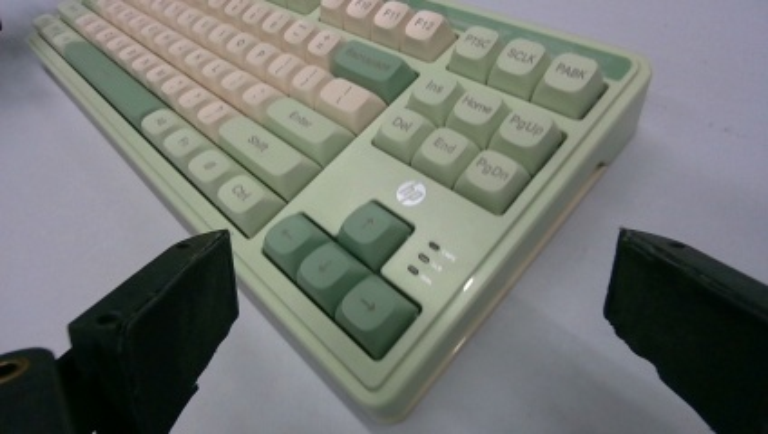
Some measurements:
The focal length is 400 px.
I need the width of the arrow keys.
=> around 0.6 inches
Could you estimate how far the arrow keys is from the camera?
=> around 4.6 inches
